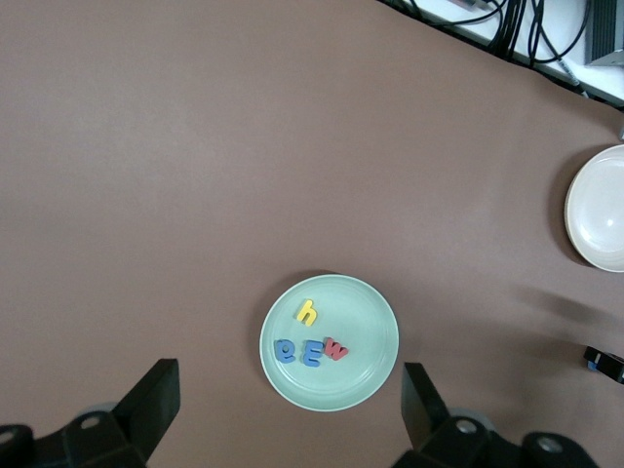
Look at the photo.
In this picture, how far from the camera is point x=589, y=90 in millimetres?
600 millimeters
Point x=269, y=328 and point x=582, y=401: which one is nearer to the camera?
point x=269, y=328
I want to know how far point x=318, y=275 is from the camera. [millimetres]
550 millimeters
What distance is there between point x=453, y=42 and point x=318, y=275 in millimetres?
397 millimeters
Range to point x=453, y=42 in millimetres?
553 millimeters
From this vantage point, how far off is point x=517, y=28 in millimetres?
564 millimeters
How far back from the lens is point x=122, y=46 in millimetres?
492 millimeters
